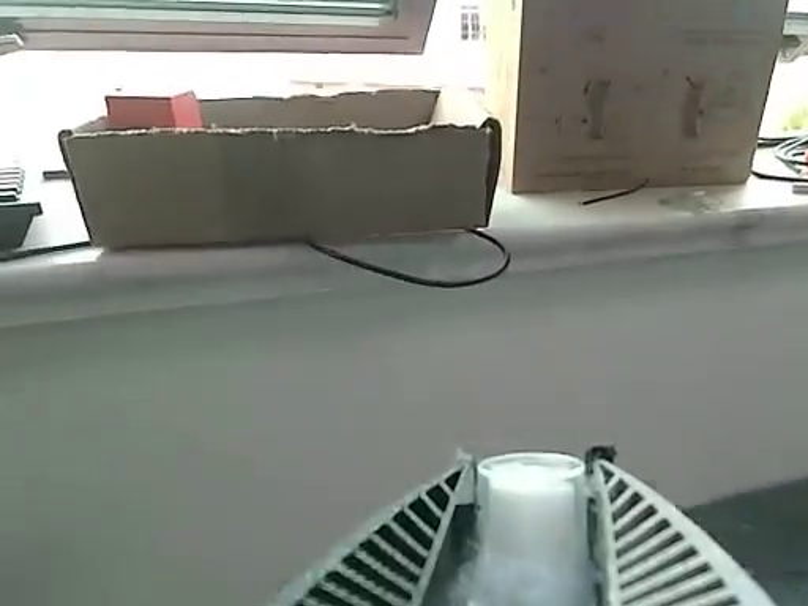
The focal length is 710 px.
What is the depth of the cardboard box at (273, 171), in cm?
30.5
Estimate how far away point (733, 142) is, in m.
0.485
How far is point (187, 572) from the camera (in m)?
0.425
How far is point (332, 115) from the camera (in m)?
0.416
